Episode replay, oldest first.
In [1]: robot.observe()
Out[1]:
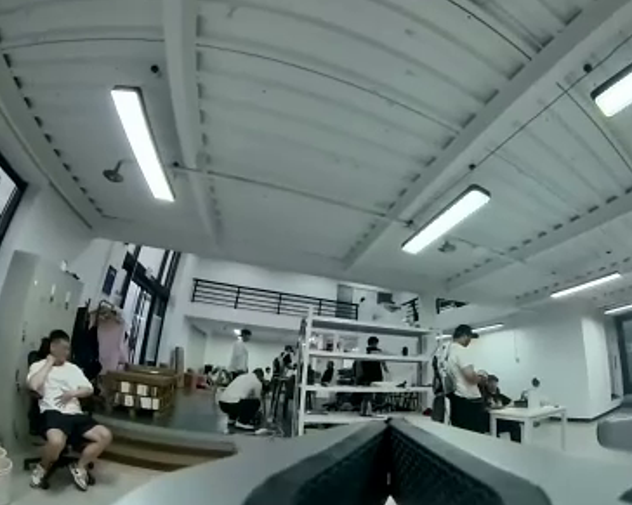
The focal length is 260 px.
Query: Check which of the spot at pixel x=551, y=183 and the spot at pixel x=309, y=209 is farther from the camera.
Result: Looks like the spot at pixel x=309, y=209.
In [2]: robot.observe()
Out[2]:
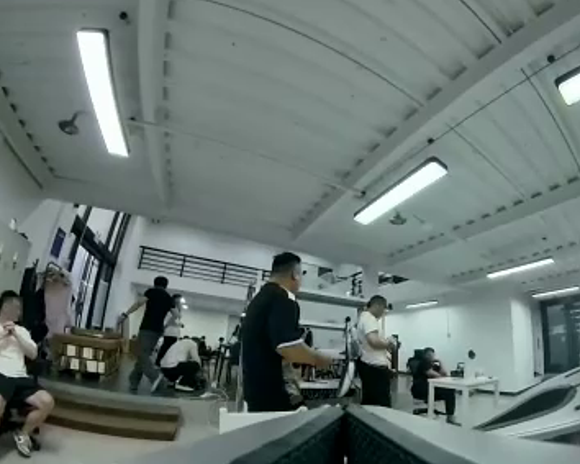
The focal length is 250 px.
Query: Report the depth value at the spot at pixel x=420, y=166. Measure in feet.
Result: It's 6.0 feet away.
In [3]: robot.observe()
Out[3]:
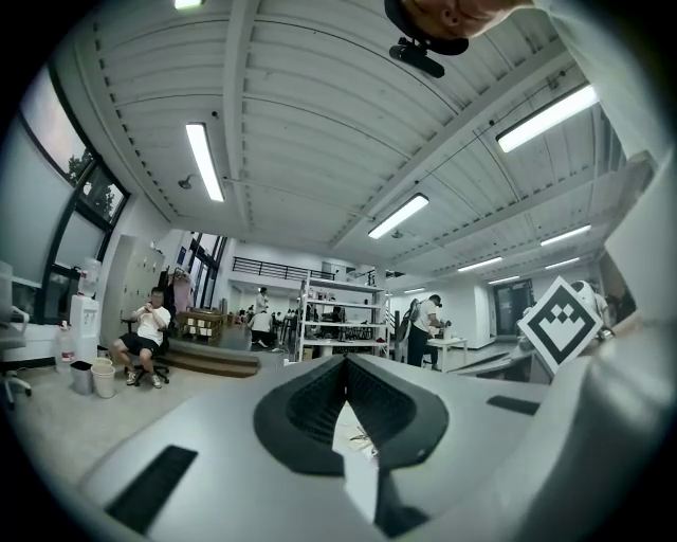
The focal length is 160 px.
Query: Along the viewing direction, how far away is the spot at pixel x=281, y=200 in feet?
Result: The camera is 7.8 feet from the spot at pixel x=281, y=200.
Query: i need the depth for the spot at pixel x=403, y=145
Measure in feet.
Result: I'd say 4.5 feet.
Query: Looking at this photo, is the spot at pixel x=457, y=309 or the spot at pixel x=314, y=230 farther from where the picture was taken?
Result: The spot at pixel x=457, y=309, it's more distant.
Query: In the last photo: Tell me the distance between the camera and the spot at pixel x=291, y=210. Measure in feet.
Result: The depth is 8.6 feet.
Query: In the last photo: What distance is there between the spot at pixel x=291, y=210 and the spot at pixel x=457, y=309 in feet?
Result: My estimate is 18.5 feet.
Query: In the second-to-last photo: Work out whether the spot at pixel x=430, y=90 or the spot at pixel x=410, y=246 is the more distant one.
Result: My answer is the spot at pixel x=410, y=246.
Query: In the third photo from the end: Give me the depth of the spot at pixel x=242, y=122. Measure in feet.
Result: It's roughly 6.5 feet from the lens.
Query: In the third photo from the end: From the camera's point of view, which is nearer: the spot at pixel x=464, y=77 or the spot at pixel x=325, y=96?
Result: The spot at pixel x=464, y=77 is closer to the camera.
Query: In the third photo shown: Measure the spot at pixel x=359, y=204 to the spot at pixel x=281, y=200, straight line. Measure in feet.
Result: ~4.1 feet
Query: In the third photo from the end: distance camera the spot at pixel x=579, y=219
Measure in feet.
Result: Maybe 6.6 feet.
